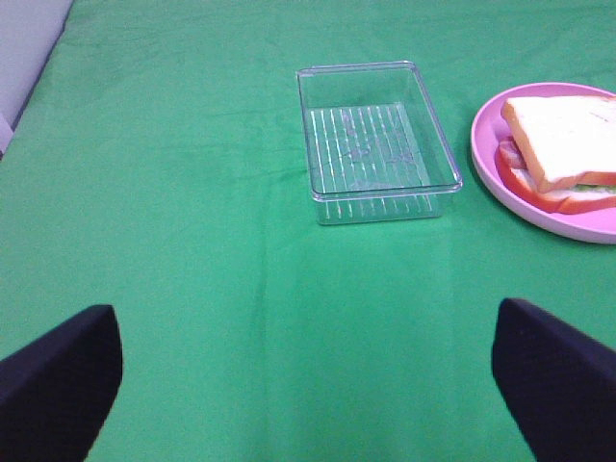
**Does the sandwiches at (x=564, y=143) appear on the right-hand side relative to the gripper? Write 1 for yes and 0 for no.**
1

